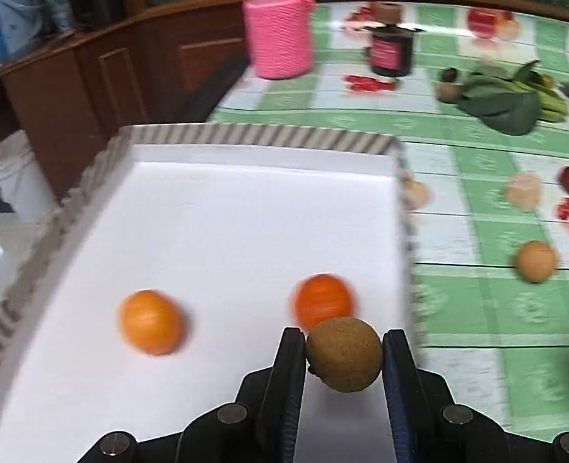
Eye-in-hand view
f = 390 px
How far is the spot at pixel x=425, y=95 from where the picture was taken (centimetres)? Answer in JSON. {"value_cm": 39.5}
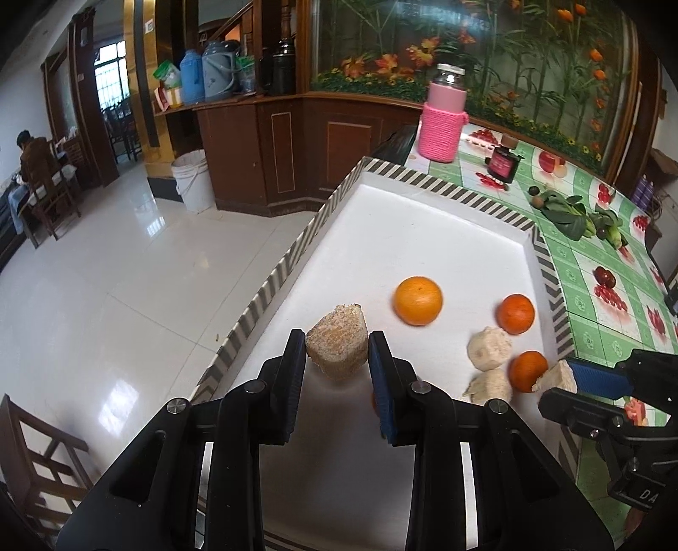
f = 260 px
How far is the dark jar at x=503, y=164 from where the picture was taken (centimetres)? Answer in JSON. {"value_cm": 37.6}
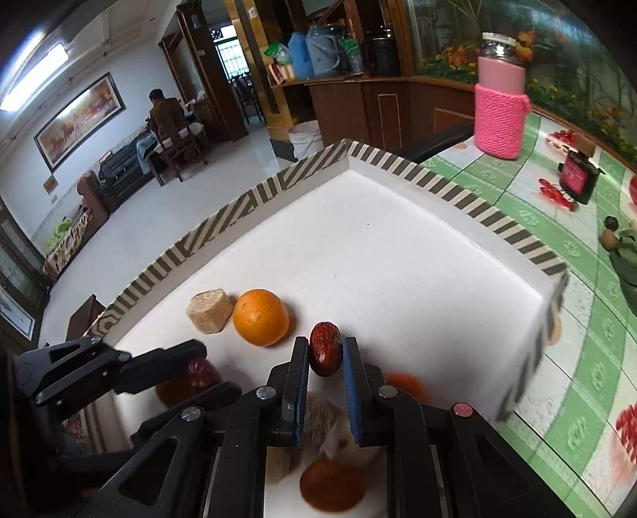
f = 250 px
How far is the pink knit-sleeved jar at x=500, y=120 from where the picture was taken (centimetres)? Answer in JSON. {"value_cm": 19.8}
